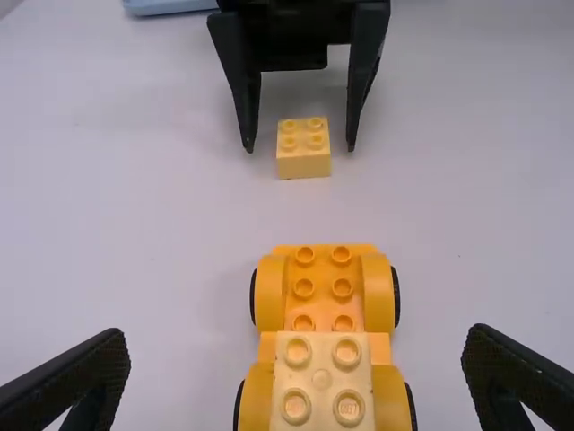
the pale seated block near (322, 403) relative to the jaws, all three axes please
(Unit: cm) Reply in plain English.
The move is 0.8 cm to the right, 2.4 cm down and 0.0 cm forward.
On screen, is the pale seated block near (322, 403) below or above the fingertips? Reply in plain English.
The pale seated block near (322, 403) appears below the fingertips in the frame.
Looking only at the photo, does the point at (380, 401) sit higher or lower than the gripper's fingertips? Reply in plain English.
The point at (380, 401) is lower in the photo.
